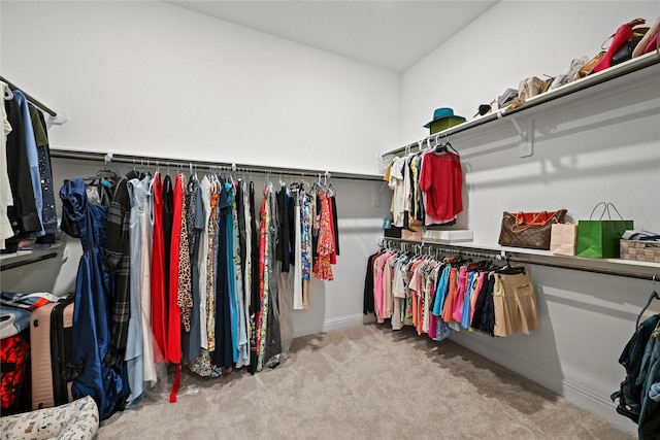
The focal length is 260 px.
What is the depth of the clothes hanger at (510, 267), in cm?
183.2
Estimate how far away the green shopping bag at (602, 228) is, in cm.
135.3
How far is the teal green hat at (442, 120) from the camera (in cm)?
227.7
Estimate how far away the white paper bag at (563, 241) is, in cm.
148.0
